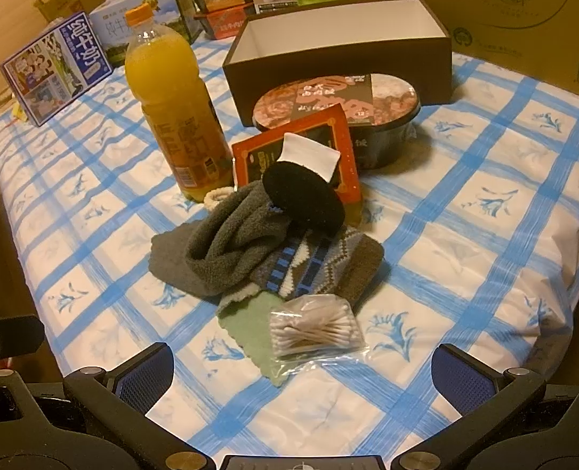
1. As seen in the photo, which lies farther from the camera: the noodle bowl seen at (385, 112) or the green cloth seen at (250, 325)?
The noodle bowl
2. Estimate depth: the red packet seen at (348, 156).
Roughly 0.415 m
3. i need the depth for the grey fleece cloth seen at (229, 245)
Roughly 0.393 m
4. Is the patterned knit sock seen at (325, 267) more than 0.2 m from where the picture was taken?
Yes
